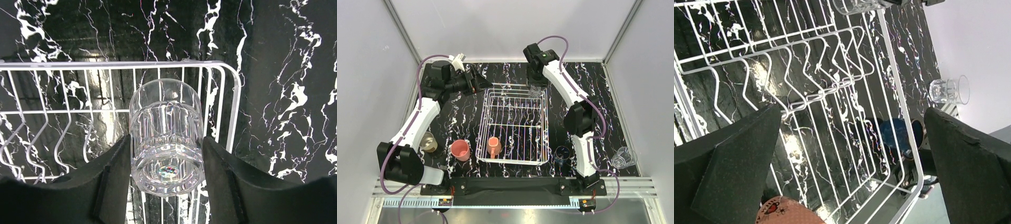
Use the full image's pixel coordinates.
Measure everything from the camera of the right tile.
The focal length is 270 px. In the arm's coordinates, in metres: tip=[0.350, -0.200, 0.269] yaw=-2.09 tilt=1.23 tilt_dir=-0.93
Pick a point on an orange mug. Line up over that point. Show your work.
Orange mug: pixel (789, 221)
Spot straight below the gripper: (695, 115)
Offset right in the image ≈ 0.089 m
Offset up in the image ≈ -0.121 m
Image right, in the arm's axes = (cos(yaw), sin(yaw)) = (cos(-2.09), sin(-2.09)) = (-0.496, -0.868)
Image up, in the arm's axes = (-sin(yaw), cos(yaw)) = (0.868, -0.496)
Move = offset right × image right + offset up × image up = 0.089 × (-0.496, -0.868) + (-0.121) × (0.868, -0.496) = (-0.149, -0.017) m
New position = tip + move = (0.350, -0.200) + (-0.149, -0.017) = (0.201, -0.217) m
Distance to move = √((-0.149)² + (-0.017)²) = 0.150 m
Lined up before moving (within 0.02 m)? 0.150 ≥ 0.02, so no
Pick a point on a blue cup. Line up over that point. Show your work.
Blue cup: pixel (892, 132)
Spot straight below the gripper: (695, 115)
Offset right in the image ≈ 0.373 m
Offset up in the image ≈ -0.023 m
Image right, in the arm's axes = (cos(yaw), sin(yaw)) = (cos(-2.09), sin(-2.09)) = (-0.496, -0.868)
Image up, in the arm's axes = (-sin(yaw), cos(yaw)) = (0.868, -0.496)
Move = offset right × image right + offset up × image up = 0.373 × (-0.496, -0.868) + (-0.023) × (0.868, -0.496) = (-0.205, -0.312) m
New position = tip + move = (0.350, -0.200) + (-0.205, -0.312) = (0.145, -0.512) m
Distance to move = √((-0.205)² + (-0.312)²) = 0.373 m
Lined up before moving (within 0.02 m)? 0.373 ≥ 0.02, so no
